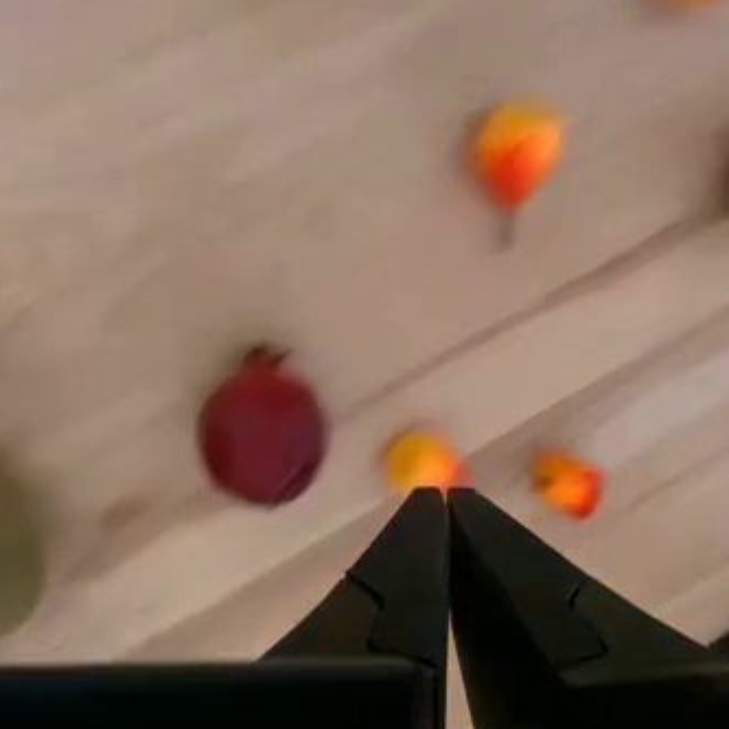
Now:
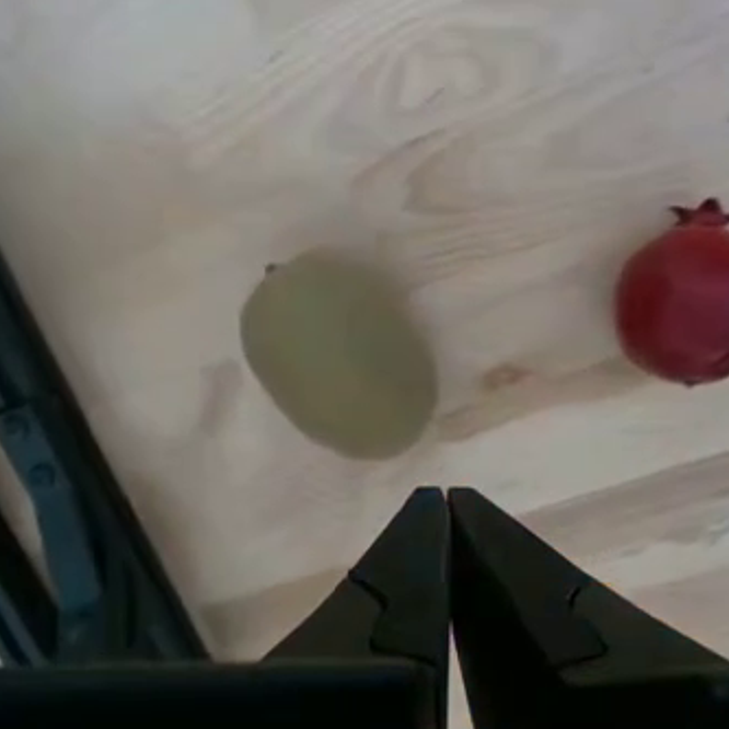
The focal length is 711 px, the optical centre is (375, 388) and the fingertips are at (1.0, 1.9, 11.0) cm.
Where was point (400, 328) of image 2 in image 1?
[1, 495]
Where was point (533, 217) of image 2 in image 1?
[117, 370]
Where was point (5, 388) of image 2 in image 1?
out of view
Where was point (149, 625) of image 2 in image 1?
out of view
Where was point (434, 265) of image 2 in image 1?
[31, 426]
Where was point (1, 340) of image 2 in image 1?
out of view
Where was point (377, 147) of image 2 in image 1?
out of view
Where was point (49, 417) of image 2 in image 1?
out of view
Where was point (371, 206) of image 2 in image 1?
out of view
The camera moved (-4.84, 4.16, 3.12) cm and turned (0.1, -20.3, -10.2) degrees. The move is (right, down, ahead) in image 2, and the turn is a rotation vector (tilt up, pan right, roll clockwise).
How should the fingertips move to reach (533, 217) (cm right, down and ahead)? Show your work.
Match in image 1: (117, 370)
Lens distortion: small
Without the rotation = (117, 370) rotated by (-0.1, 20.3, 10.2) degrees = (385, 351)
Disparity in x = 385 - 533 = -148 px
Pixels from centre = 385 - 375 = 10 px
Depth = (focal length × move right - pixels from centre × move ahead) / disparity = (711 × (-4.84) - 10 × 3.12) / (-148) = (-3441.24 - 31.2) / (-148) = -3472.44 / (-148) = 23.5 cm
Right of the camera = (x - centre x) × depth / focal length = (533 - 375) × 23.5 / 711 = 5.2 cm
Down from the camera = (y - centre y) × depth / focal length = (217 - 388) × 23.5 / 711 = -5.7 cm
Offset = (right, down, depth) - fingertips = (5.2, -5.7, 23.5) - (1.0, 1.9, 11.0) = (4.2, -7.6, 12.5) cm
Is that point where the fingertips would close? no
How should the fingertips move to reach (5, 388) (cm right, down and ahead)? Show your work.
Match in image 1: out of view, so can't triangulate
Estimated depth ≈ 24.5 cm
Right of the camera ≈ -12.9 cm
Down from the camera ≈ 0.0 cm
Offset = (right, down, depth) - fingertips = (-12.9, 0.0, 24.5) - (1.0, 1.9, 11.0) = (-13.9, -1.9, 13.5) cm
Is that point where the fingertips would close? no
